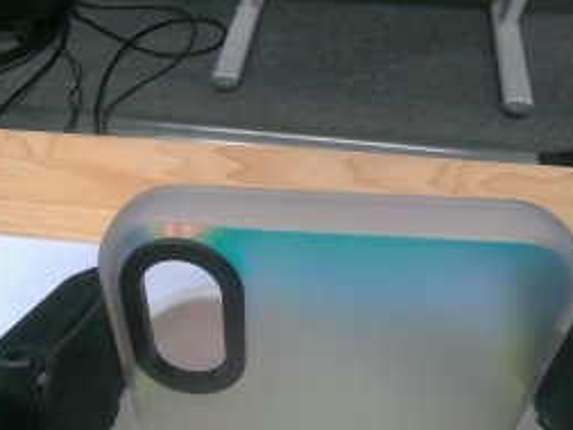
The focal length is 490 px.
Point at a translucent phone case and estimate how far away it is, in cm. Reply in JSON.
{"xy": [399, 297], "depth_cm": 6.9}
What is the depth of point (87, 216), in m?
0.281
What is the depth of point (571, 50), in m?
1.416
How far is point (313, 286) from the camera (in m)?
0.068
